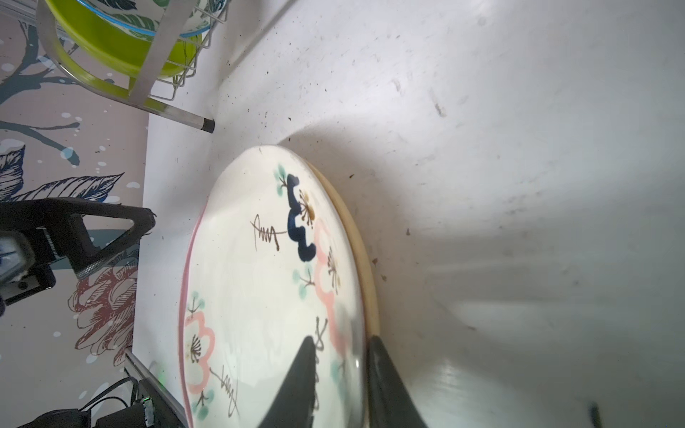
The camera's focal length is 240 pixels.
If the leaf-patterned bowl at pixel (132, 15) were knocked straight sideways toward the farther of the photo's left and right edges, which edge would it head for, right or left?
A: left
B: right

B

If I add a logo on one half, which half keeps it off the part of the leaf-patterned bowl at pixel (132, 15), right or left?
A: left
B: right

B

